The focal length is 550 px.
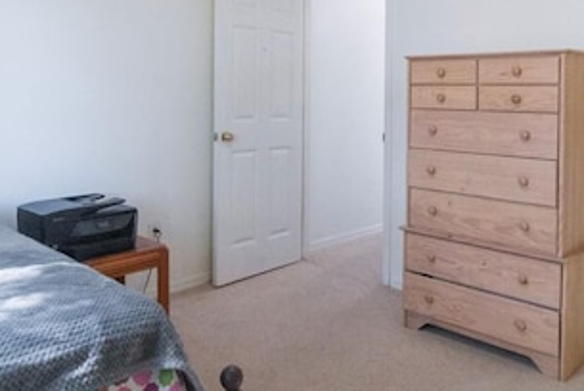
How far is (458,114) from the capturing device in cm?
267

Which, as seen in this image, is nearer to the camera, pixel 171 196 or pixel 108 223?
pixel 108 223

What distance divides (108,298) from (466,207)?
5.97 feet

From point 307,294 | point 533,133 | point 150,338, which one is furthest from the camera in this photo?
point 307,294

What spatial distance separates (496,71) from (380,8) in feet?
8.01

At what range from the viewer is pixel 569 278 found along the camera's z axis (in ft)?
7.92

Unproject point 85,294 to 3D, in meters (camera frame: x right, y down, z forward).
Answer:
(-0.52, 0.24, 1.49)

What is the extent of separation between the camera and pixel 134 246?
9.41 ft

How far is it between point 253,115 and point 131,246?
50.1 inches

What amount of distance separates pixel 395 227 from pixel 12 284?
7.95 feet

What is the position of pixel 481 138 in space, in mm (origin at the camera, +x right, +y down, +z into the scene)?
(912, -277, 2593)

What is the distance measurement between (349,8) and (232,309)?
2.55 metres

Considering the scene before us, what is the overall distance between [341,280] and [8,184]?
204 centimetres

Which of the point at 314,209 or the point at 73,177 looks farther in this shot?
the point at 314,209

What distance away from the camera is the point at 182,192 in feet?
11.8

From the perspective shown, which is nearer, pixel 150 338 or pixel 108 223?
pixel 150 338

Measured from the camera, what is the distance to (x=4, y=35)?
277 centimetres

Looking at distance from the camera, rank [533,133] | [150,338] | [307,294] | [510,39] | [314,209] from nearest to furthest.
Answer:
[150,338] → [533,133] → [510,39] → [307,294] → [314,209]

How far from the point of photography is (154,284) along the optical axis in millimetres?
3467

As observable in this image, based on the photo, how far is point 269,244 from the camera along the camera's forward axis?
3957mm

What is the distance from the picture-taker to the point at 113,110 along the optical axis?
3.22 metres

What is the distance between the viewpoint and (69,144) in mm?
3088

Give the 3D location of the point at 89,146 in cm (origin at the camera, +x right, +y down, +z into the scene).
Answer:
(-112, -29, 316)
